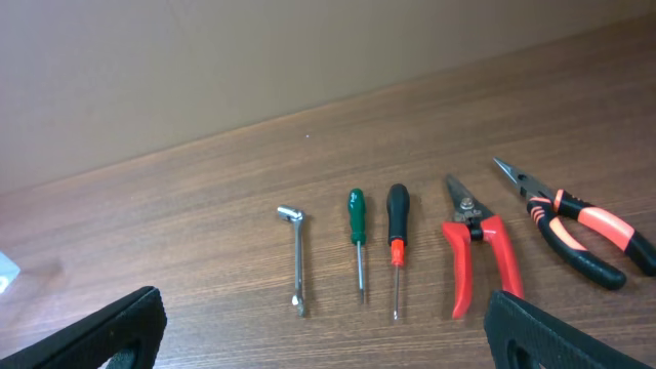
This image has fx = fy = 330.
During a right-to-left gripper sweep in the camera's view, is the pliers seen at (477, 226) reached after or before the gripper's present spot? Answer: before
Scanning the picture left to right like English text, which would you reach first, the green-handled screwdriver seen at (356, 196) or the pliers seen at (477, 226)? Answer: the green-handled screwdriver
